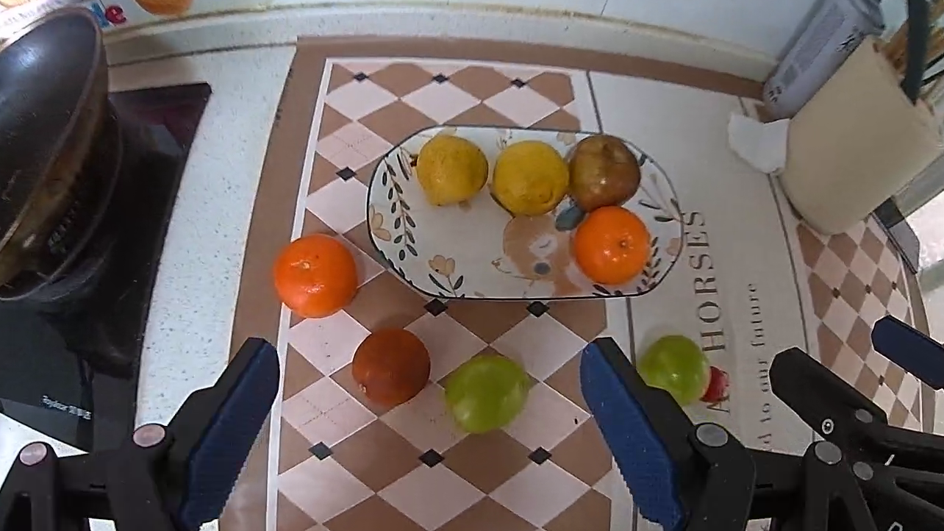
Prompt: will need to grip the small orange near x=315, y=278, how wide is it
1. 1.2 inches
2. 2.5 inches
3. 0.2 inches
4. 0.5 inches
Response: 2

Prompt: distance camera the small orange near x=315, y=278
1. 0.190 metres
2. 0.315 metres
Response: 2

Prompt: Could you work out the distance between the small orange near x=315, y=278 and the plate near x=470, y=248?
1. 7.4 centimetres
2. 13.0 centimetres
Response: 2

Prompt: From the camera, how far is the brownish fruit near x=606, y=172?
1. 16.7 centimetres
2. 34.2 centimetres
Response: 2

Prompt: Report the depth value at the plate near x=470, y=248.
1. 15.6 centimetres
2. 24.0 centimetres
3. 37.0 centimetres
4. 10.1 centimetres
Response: 3

